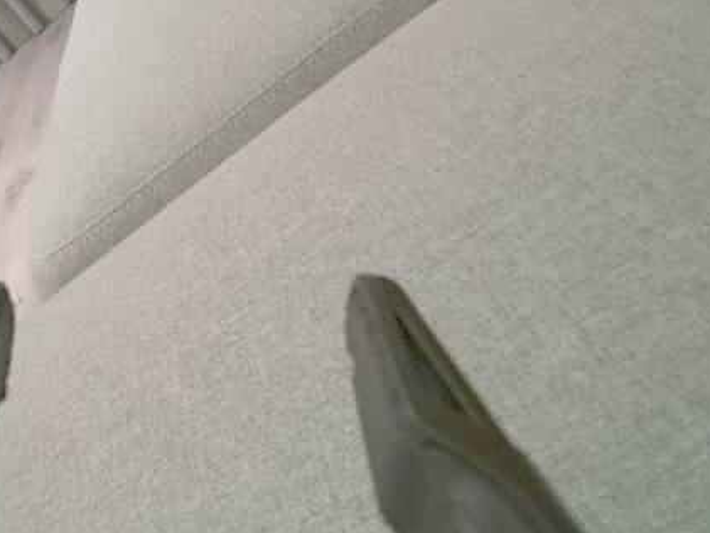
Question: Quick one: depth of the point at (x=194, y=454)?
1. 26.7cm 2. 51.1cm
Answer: 1

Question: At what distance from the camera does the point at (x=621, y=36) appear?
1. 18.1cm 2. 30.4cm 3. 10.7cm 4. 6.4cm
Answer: 2

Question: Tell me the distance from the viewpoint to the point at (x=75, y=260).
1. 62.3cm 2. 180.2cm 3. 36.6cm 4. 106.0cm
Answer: 1

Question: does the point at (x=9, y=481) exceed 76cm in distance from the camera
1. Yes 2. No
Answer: 2

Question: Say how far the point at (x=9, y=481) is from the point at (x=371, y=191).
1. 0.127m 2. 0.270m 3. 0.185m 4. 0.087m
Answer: 3

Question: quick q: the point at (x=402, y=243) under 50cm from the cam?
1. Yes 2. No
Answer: 1

